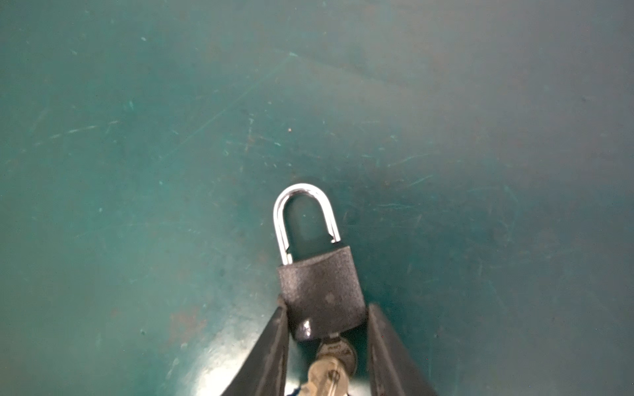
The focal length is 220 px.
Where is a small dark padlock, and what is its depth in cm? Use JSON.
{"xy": [322, 294], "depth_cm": 8.9}
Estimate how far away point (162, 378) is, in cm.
10.1
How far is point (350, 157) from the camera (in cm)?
10.5
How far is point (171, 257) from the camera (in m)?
0.11
